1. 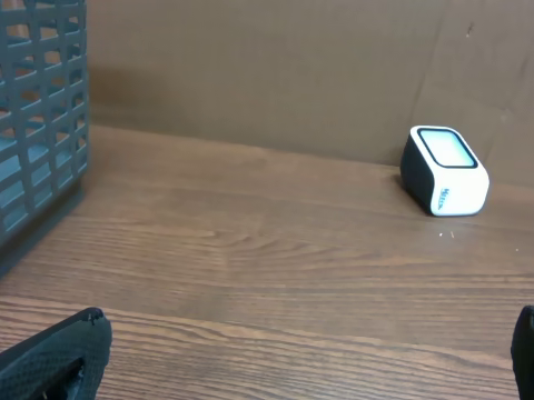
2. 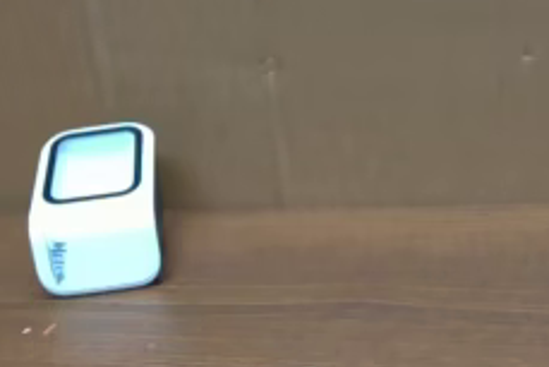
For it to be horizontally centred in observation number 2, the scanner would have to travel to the right.
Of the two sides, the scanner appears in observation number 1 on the right.
